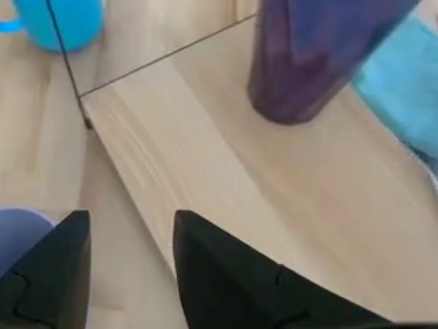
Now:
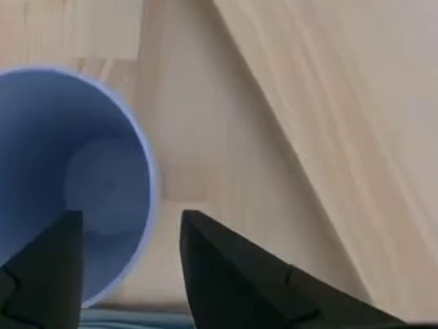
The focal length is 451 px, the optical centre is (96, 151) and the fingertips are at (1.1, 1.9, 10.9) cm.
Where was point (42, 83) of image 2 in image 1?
[19, 215]
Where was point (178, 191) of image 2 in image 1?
[103, 301]
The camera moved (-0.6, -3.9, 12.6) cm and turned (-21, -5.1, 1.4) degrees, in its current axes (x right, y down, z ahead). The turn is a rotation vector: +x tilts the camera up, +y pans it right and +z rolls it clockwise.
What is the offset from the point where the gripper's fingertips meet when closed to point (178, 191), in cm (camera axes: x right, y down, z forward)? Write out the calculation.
In image 1: (103, 301)
Lens distortion: small
Without the rotation = (103, 301) rotated by (21, 5.1, -1.4) degrees = (144, 130)
Parallax in y = 130 - 191 = -61 px
Pixels from centre = 130 - 151 = -21 px
Depth = (focal length × move down - pixels from centre × move ahead) / parallax = (451 × (-3.9) - (-21) × 12.6) / (-61) = (-1758.9 - (-264.6)) / (-61) = -1494.3 / (-61) = 24.5 cm
Right of the camera = (x - centre x) × depth / focal length = (178 - 96) × 24.5 / 451 = 4.5 cm
Down from the camera = (y - centre y) × depth / focal length = (191 - 151) × 24.5 / 451 = 2.2 cm
Offset = (right, down, depth) - fingertips = (4.5, 2.2, 24.5) - (1.1, 1.9, 10.9) = (3.4, 0.3, 13.6) cm
Is that point where the fingertips would close? no
